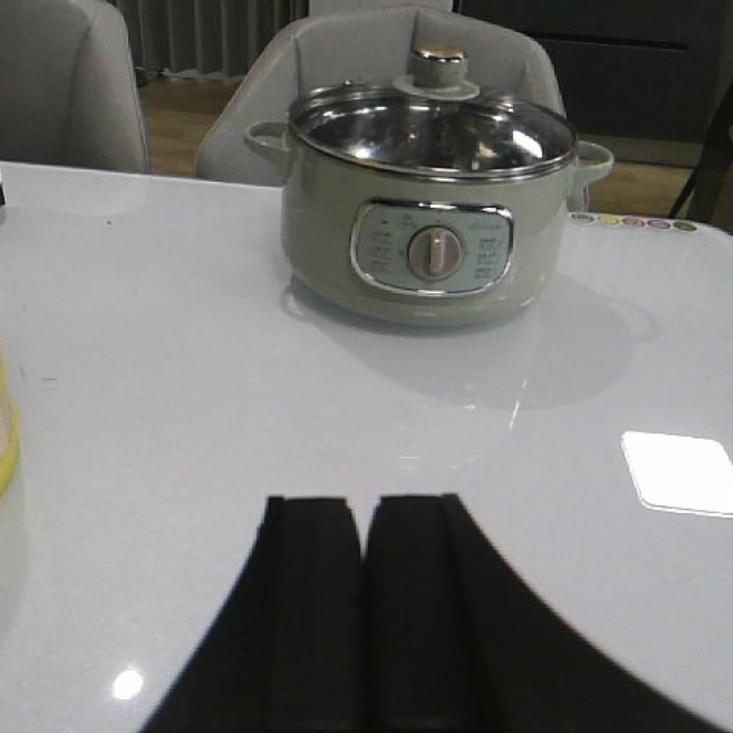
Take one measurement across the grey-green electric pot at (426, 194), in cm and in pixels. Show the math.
Real span ≈ 18.4 cm
Opposite edges: (419, 322), (433, 87)
Apparent span = √((433 - 419)² + (322 - 87)²) = 235 px
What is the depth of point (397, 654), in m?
0.084
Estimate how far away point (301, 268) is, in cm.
61.6
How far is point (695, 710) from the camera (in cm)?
35.5
